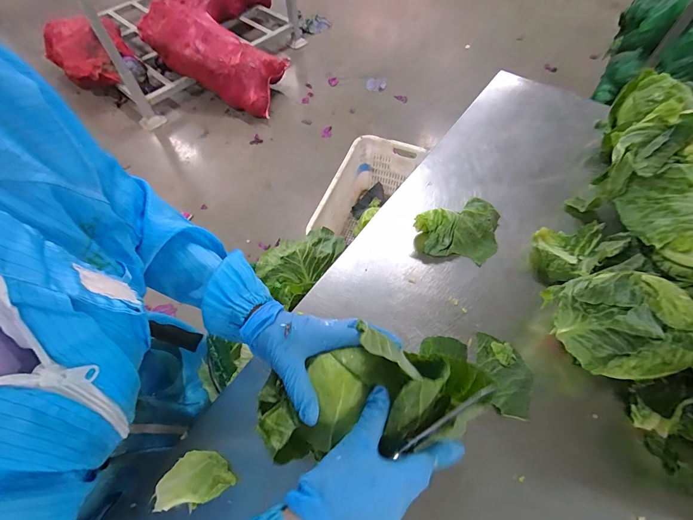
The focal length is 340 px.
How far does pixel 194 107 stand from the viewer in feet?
6.983

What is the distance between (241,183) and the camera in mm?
1789

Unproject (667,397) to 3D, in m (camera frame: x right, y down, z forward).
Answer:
(0.393, 0.169, 0.417)

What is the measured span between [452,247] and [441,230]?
0.115 ft

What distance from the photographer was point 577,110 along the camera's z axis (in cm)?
74.6

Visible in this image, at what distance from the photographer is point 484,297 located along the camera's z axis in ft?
1.722

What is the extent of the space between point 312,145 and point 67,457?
1923mm

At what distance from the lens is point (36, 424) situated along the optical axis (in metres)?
0.176

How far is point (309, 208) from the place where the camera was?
168.2 centimetres

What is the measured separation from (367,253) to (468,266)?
165mm

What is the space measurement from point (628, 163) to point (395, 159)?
1.073m

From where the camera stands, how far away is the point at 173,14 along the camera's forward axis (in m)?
1.883

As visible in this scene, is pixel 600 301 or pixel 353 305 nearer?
pixel 600 301

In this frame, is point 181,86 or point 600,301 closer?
point 600,301

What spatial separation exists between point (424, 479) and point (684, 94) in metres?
0.755

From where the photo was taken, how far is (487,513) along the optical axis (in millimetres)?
384

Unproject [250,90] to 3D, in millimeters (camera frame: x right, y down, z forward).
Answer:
(-537, -949, 1910)

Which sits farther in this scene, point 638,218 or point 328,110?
point 328,110

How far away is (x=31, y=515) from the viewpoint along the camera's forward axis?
0.599 ft

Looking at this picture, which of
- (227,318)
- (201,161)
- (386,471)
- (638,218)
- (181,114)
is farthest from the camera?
(181,114)

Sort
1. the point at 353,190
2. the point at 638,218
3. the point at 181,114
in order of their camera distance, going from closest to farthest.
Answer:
the point at 638,218 < the point at 353,190 < the point at 181,114

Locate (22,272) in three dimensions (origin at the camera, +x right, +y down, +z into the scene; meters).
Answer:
(-0.144, 0.006, 0.151)

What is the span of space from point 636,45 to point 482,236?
1.645 m
